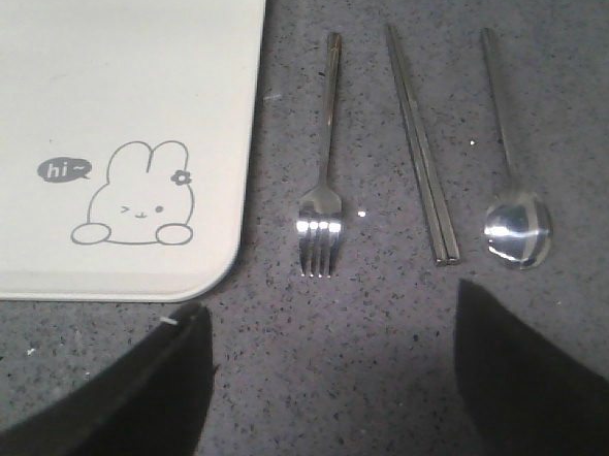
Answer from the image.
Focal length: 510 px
Along the camera's left-right direction, which way would the fork at column 320, row 205 have to move to get farther from the spoon at column 517, row 226: left or right?
left

If the fork at column 320, row 205 tows the spoon at column 517, row 226 behind it, which way is the pair heading in the image, right or left?
left

If this photo were flipped horizontally, which side would the white plate at column 129, row 59 be on, right or left?
right

